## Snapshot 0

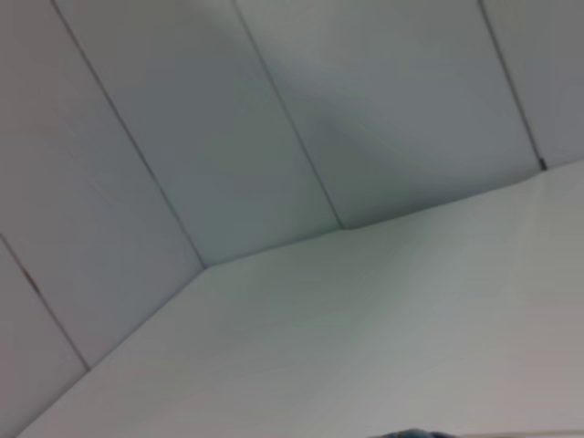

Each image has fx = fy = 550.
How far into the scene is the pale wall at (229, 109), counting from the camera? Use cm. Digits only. 108.4
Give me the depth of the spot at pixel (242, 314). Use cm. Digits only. 95.3
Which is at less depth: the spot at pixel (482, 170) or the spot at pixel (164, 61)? spot at pixel (482, 170)
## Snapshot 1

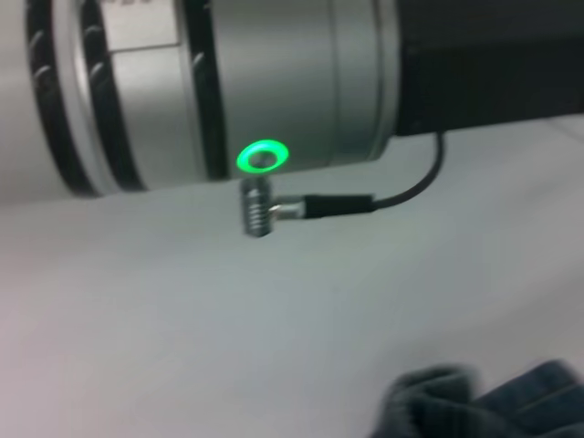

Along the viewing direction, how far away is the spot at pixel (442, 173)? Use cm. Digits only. 46.9
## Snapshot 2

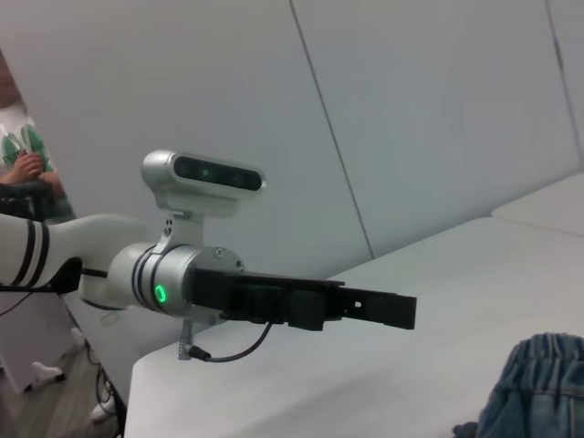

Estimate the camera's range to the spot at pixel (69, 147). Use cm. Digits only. 77.1
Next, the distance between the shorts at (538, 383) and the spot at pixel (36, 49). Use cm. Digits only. 70.6
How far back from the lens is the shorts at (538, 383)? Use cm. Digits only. 35.2
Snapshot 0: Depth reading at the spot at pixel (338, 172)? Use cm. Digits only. 105.0
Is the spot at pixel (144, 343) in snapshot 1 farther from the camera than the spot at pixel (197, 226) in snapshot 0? no
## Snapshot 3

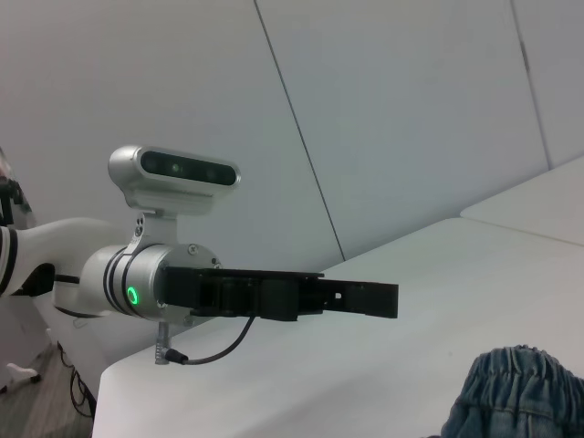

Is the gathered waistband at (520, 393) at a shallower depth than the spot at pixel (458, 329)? yes
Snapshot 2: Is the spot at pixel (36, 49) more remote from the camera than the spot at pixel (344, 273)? no
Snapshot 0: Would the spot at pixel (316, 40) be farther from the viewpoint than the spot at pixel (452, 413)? yes
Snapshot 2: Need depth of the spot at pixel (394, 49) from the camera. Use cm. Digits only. 83.5
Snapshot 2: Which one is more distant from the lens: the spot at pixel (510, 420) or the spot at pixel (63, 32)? spot at pixel (63, 32)
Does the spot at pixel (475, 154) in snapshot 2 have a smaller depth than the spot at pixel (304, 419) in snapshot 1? no
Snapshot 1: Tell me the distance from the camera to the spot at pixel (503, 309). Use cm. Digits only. 36.1
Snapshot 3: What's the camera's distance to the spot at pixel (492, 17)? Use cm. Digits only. 86.4
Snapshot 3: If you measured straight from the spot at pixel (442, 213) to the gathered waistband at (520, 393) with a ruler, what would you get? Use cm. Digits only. 60.5
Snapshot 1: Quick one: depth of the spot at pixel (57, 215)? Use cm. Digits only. 57.0
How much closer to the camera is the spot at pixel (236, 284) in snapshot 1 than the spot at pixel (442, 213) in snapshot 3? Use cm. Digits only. 49.0
